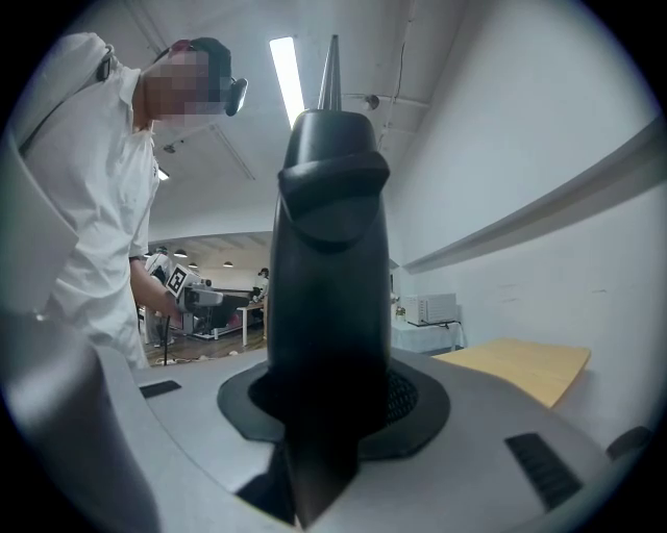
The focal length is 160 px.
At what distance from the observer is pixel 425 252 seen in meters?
1.928

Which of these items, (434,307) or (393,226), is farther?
(393,226)

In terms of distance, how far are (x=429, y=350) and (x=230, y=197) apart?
447.6cm

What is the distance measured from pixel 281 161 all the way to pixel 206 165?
69.32 inches

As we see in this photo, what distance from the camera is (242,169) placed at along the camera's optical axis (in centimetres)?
278.6

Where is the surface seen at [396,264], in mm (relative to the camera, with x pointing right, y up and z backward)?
(1124, 2, -2714)

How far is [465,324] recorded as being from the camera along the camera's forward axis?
1.261 meters

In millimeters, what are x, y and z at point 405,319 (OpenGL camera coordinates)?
(814, -615, -1638)

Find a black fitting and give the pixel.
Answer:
(328,261)

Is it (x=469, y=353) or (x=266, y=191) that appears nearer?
(x=469, y=353)

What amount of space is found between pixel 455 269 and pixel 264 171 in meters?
3.841

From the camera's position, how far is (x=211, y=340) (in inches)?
105.10

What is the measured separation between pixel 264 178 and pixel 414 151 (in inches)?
122.15

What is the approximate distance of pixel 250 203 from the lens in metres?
3.071

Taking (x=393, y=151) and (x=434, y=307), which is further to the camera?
(x=393, y=151)

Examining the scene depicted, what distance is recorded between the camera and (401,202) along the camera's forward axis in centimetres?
260.9

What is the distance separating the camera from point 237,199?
3094mm

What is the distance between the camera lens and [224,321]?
1.075 ft
